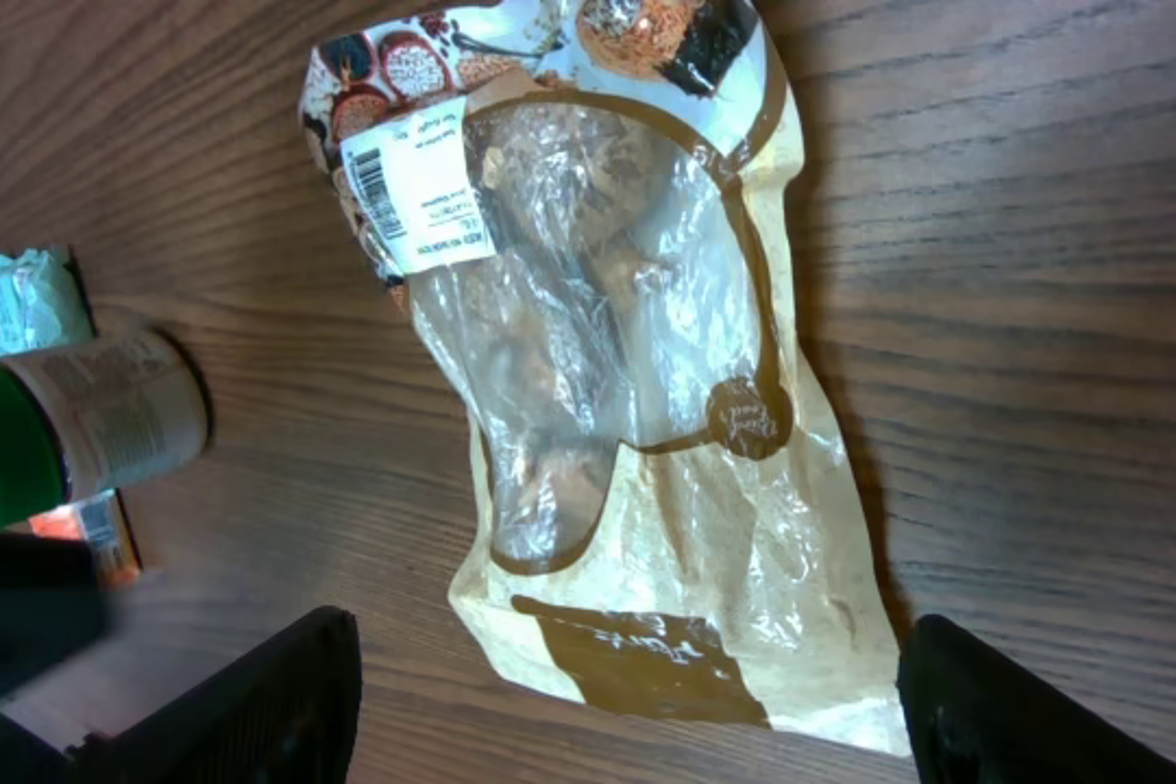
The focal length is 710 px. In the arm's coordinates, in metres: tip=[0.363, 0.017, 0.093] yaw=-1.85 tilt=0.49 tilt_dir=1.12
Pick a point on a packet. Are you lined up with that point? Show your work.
Packet: pixel (554, 138)
Spot straight below the gripper: (827, 418)
Error right in the picture ≈ -0.063 m
Error up in the picture ≈ 0.064 m
Picture right, in the arm's axes = (cos(yaw), sin(yaw)) = (cos(-1.85), sin(-1.85)) = (-0.276, -0.961)
Picture up, in the arm's axes = (-sin(yaw), cos(yaw)) = (0.961, -0.276)
Move = error right × picture right + error up × picture up = -0.063 × (-0.276, -0.961) + 0.064 × (0.961, -0.276) = (0.079, 0.043) m
Target = tip + move = (0.363, 0.017) + (0.079, 0.043) = (0.442, 0.060) m
Distance to move = √(0.079² + 0.043²) = 0.090 m
Lined up (within 0.02 m)? 0.090 ≥ 0.02, so no
